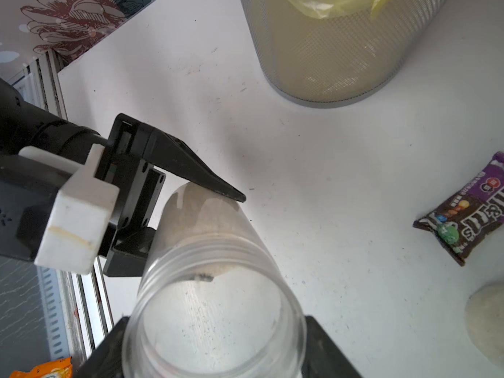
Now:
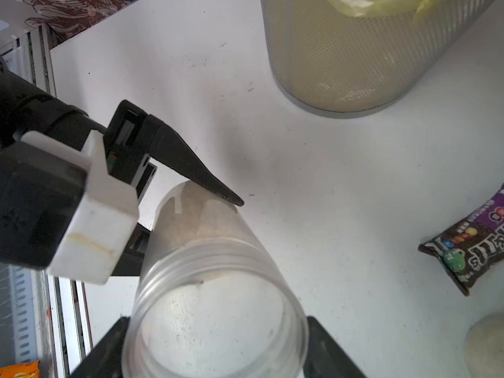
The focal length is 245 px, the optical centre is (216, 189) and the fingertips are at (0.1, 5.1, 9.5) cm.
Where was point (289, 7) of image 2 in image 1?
[266, 13]
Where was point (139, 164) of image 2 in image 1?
[137, 169]
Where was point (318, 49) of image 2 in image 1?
[298, 47]
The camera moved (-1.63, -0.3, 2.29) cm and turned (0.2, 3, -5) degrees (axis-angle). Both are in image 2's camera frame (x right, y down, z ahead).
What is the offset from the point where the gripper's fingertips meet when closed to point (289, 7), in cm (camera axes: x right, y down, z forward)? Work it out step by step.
Same point in image 1: (266, 13)
Lens distortion: small, but non-square pixels can throw off triangulation
Depth by eye ≈ 22.4 cm
Right of the camera ≈ 6.7 cm
Down from the camera ≈ -15.5 cm
Offset = (right, down, depth) - fingertips = (6.7, -15.5, 22.4) - (0.1, 5.1, 9.5) = (6.6, -20.6, 12.9) cm
If I closed now, would that point be between the fingertips? no
